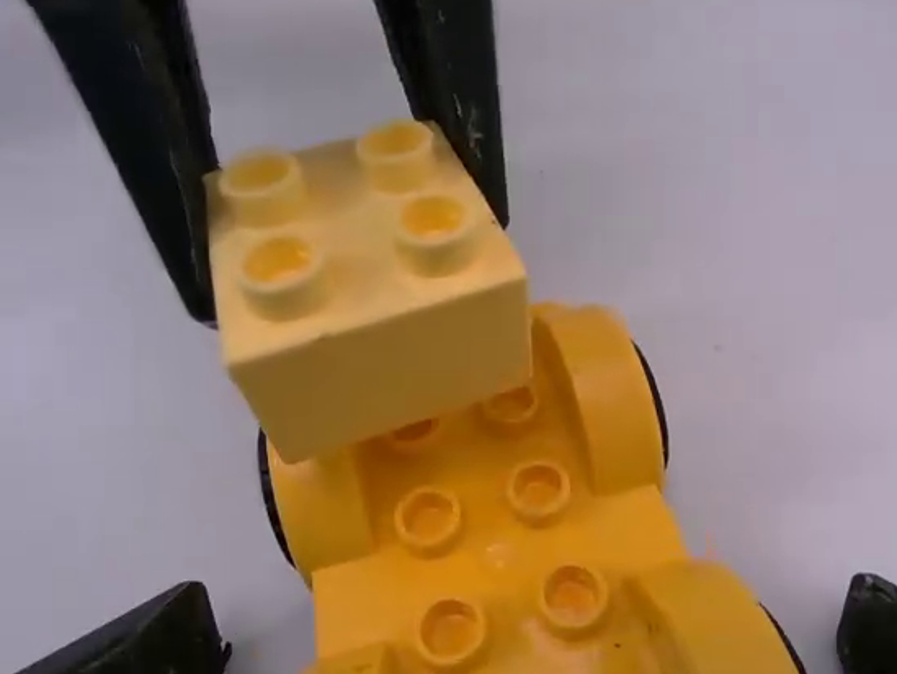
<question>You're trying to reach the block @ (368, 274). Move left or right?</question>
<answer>Left, that's it.</answer>
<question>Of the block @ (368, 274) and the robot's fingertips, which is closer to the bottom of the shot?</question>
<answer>The robot's fingertips are nearer the bottom of the shot than the block @ (368, 274).</answer>
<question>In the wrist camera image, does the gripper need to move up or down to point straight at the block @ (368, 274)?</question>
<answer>Direction: up.</answer>
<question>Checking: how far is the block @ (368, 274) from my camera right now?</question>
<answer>Maybe 6.9 centimetres.</answer>
